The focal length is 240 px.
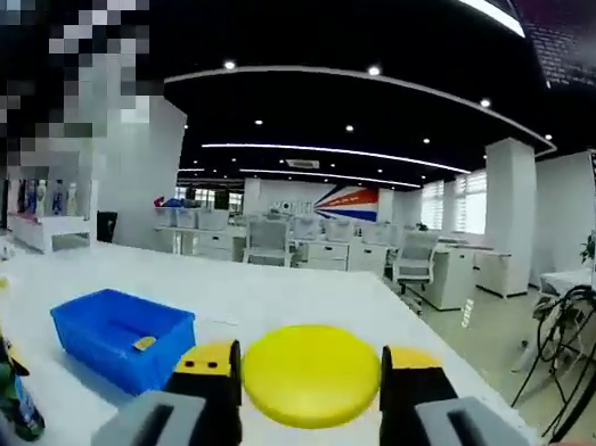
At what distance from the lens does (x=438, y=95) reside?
7.762ft

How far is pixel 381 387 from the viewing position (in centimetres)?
7.5

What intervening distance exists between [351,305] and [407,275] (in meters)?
2.030

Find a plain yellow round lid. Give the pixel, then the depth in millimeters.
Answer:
(311, 376), 80 millimeters

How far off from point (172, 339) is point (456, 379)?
17.54 inches

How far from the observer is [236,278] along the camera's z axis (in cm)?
85.9

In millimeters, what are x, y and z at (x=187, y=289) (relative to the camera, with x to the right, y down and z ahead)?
(-339, 200, 659)

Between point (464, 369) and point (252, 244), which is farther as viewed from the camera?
point (252, 244)

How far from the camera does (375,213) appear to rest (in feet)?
17.413

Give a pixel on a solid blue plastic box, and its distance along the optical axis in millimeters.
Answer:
(122,337), 322 millimeters

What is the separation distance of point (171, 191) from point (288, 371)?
3804 mm

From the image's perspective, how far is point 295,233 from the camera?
2460 millimetres

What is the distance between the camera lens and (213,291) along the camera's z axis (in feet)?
2.209

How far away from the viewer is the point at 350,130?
4.118 meters

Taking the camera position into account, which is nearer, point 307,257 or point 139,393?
point 139,393

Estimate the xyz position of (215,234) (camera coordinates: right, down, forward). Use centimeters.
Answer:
(-88.5, 12.5, 248.9)

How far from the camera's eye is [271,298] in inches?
26.44

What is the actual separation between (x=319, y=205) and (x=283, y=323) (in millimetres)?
4886

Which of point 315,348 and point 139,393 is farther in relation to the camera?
point 139,393
